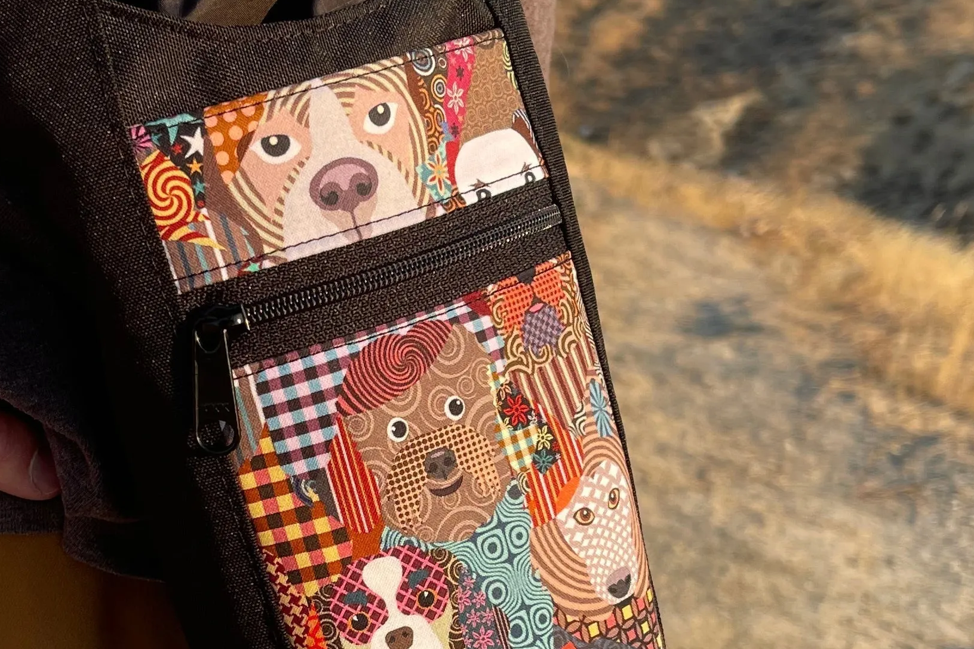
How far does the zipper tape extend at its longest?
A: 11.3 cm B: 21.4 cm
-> A
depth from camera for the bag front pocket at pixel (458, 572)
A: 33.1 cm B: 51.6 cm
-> B
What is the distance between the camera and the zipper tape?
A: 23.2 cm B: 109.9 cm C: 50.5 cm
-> C
